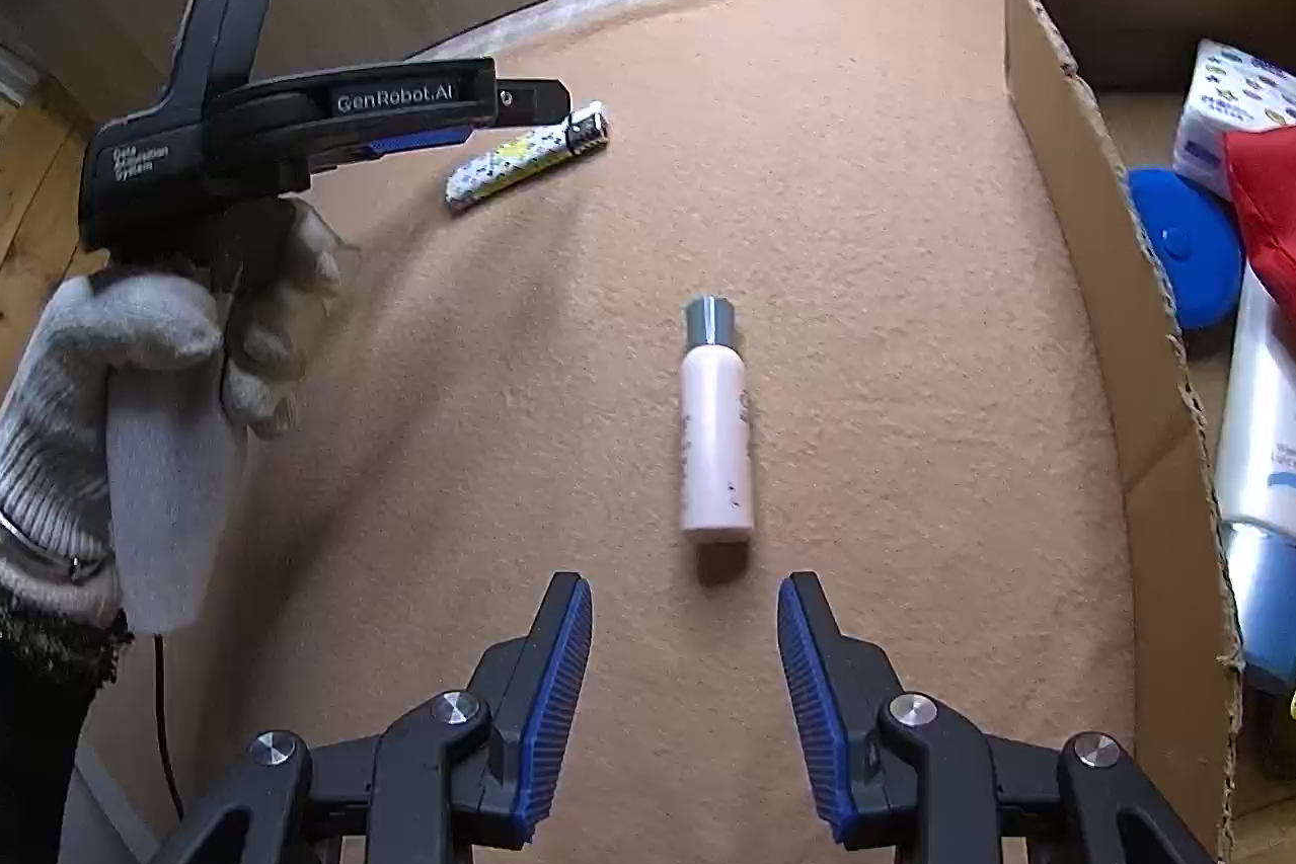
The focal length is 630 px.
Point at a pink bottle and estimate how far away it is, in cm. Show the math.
Location: (714, 436)
Opposite edges: (683, 419), (748, 418)
Apparent span = sqrt((748 - 683)^2 + (419 - 418)^2) = 65 px
Physical span ≈ 1.7 cm
Depth = focal length * physical span / apparent span = 630 * 1.7 / 65 = 16.5 cm
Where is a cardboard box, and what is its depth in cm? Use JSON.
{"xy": [1156, 495], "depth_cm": 10.2}
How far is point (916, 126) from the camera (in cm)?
18.4
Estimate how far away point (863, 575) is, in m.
0.15
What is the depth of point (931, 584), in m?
0.14
